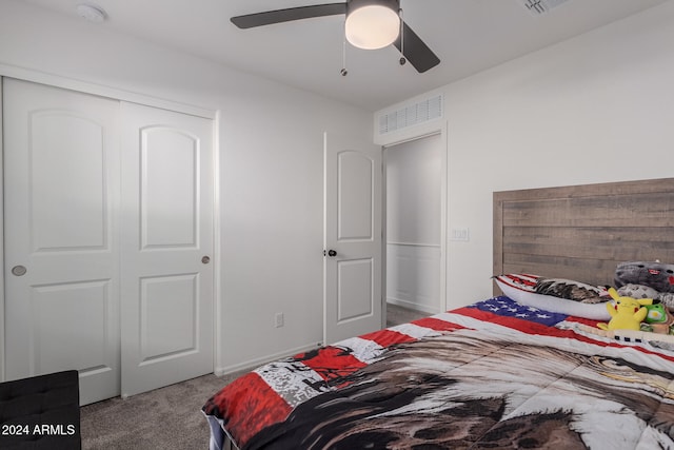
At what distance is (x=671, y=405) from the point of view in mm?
862

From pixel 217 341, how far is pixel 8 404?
138cm

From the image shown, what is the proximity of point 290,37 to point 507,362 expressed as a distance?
2212 mm

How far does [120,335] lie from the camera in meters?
2.24

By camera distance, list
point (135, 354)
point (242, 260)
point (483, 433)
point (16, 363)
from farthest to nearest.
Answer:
point (242, 260)
point (135, 354)
point (16, 363)
point (483, 433)

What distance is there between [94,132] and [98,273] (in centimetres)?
92

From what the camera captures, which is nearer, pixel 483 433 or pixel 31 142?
pixel 483 433

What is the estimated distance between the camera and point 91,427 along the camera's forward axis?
1916 millimetres

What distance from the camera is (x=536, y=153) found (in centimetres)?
239

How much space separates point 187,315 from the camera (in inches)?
98.8

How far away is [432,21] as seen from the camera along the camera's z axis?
202cm

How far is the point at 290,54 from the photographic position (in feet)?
7.98

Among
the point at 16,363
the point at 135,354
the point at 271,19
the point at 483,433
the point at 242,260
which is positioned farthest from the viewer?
the point at 242,260

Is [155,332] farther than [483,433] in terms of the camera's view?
Yes

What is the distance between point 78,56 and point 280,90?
1.43 meters

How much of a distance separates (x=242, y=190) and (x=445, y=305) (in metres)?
2.01

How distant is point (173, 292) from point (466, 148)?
2607mm

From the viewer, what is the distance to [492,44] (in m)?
2.29

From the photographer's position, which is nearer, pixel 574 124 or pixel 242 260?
pixel 574 124

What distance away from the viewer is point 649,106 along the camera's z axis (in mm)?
1917

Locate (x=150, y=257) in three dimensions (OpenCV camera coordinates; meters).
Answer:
(-1.32, 0.23, 2.34)

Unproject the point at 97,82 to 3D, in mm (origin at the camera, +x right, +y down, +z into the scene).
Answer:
(-1536, -912, 2123)

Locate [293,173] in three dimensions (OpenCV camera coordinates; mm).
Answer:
(-398, -470, 3018)
